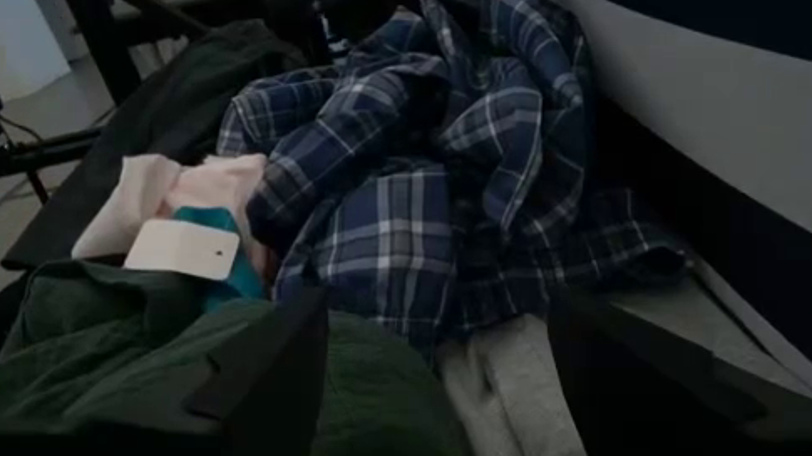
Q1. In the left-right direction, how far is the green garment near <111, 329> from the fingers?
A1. Left 12.3 cm

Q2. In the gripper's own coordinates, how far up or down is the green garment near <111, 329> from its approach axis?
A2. Down 6.4 cm

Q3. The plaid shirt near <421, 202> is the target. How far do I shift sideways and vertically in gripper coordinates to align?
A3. Right 0.6 cm, then down 3.2 cm

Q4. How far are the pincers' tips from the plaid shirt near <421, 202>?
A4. 16.1 cm

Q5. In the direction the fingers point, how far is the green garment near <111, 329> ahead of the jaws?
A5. 9.3 cm

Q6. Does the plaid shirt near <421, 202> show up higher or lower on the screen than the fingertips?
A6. Higher

